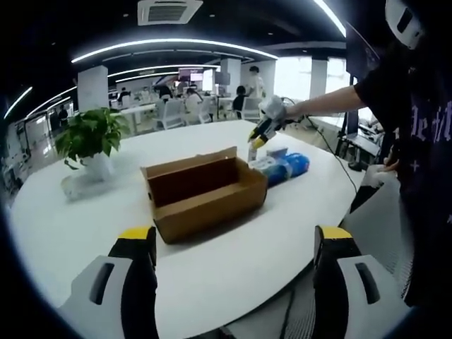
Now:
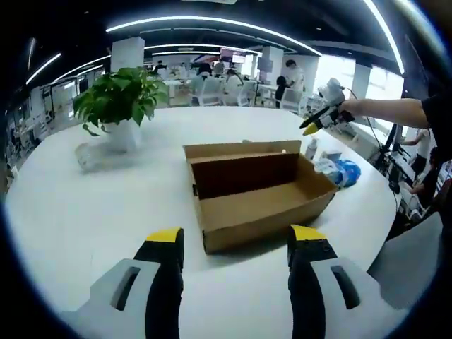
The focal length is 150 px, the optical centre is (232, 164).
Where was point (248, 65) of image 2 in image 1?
[208, 80]
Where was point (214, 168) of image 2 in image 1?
[165, 180]
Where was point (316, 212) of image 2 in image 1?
[256, 199]
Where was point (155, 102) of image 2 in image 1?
[119, 134]
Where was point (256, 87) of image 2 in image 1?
[217, 102]
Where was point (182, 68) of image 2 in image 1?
[145, 93]
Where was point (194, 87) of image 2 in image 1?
[158, 110]
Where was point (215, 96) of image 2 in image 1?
[177, 117]
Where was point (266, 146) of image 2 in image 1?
[212, 156]
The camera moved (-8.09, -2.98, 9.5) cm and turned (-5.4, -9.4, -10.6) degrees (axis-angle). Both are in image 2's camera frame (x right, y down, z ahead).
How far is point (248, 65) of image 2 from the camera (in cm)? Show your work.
Same point in image 1: (208, 80)
Lens distortion: too large to triangulate
Depth ≈ 526.7 cm
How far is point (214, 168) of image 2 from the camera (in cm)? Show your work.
Same point in image 1: (165, 180)
Lens distortion: too large to triangulate
Depth ≈ 31.1 cm
